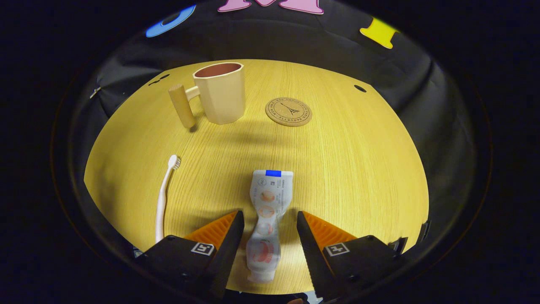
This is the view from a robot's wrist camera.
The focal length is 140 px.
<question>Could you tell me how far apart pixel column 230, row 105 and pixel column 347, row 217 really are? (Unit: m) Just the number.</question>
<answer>0.258</answer>
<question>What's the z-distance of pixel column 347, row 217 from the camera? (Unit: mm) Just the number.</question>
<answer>146</answer>
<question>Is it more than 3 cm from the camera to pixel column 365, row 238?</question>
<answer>Yes</answer>
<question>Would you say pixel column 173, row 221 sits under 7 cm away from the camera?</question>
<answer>No</answer>
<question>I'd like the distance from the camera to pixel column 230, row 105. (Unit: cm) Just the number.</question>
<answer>19.5</answer>
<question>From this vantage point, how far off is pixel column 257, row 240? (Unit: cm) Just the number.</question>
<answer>10.7</answer>
